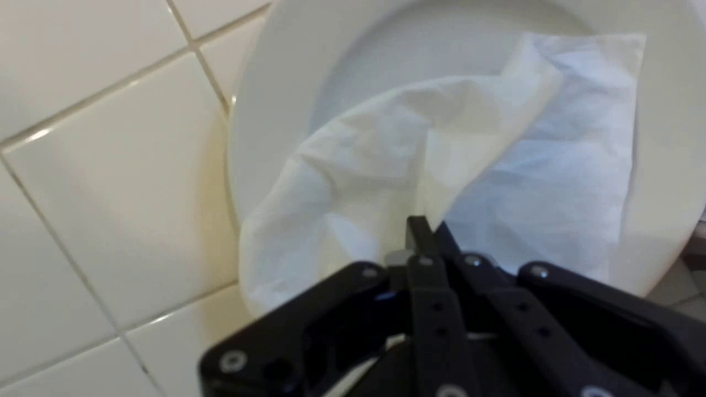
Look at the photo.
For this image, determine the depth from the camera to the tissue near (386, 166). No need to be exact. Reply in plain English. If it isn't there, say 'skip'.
17 cm, roughly.
